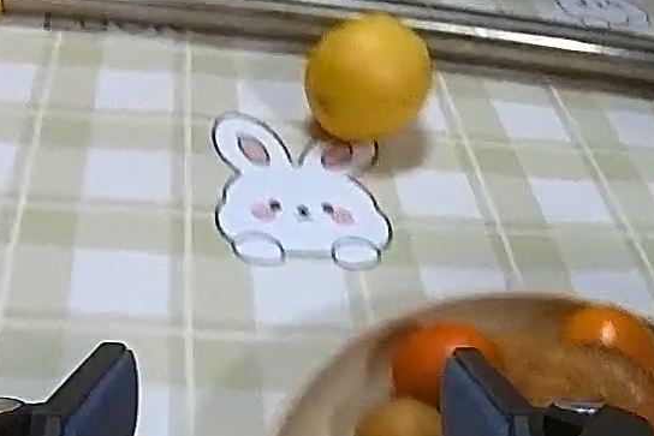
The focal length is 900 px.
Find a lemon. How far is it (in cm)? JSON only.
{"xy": [364, 79], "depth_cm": 37.9}
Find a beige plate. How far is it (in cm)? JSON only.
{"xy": [317, 426], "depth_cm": 25.6}
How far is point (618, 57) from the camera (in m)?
0.48
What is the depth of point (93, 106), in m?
0.40
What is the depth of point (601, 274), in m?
0.36
